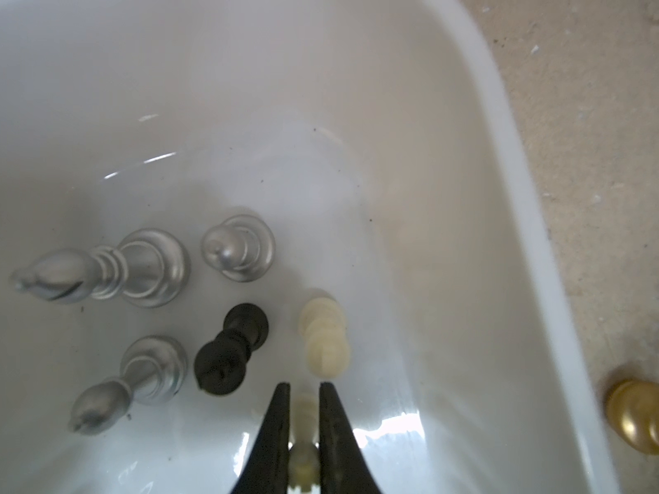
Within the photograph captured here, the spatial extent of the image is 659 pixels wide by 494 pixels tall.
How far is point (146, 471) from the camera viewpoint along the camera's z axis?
0.364 ft

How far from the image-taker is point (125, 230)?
4.37 inches

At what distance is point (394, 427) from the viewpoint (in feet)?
0.39

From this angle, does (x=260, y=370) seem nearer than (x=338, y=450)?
No

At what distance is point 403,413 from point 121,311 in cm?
12.5

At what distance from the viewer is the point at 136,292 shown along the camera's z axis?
0.10m

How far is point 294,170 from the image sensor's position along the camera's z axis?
0.381 feet

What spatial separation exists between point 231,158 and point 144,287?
58 millimetres

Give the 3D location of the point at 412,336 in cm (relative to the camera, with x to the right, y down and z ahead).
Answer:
(3.3, 3.4, 11.6)

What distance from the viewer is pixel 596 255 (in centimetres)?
12.7

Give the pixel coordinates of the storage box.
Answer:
(514, 141)

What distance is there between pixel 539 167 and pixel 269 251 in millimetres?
120

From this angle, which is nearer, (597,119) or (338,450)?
(338,450)

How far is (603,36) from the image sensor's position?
0.13m

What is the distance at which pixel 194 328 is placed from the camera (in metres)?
0.11

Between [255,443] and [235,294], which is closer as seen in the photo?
[255,443]

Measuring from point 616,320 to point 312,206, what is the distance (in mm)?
135

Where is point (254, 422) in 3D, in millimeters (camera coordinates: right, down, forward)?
(-32, 68, 114)
